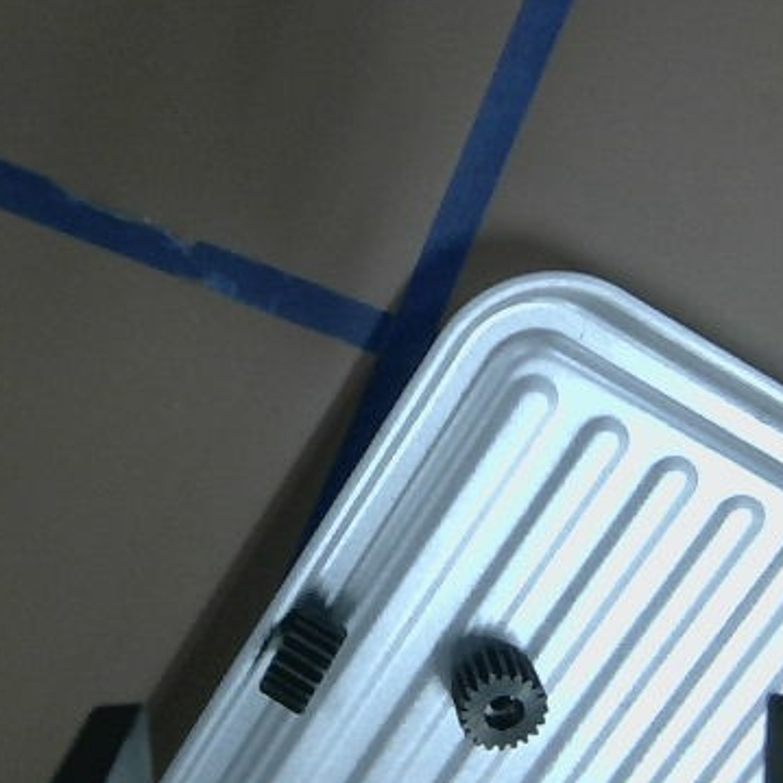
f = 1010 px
> hmm, the small black gear at (498, 694)... left of my hand or right? Answer in a sentence.
Measured against the claw, the small black gear at (498, 694) lies right.
> Give the two-axis move, ignoring depth, that centers the gripper on the whitish metal tray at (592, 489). Answer in a sentence.
The lateral and vertical move bringing the gripper in line with the whitish metal tray is 0.039 meters to the right and 0.017 meters up.
> How much further along its pointing direction must the tool tip go to reach the level of the whitish metal tray? Answer in a sentence.
Projected onto the approach axis, the distance from the fingertips to the whitish metal tray comes to 0.083 meters.
> how much further does the gripper need to advance to be level with the small black gear at (498, 694)
Answer in a sentence.
Counting only the direction the gripper points, the small black gear at (498, 694) is ahead of the jaw tips by 0.075 meters.
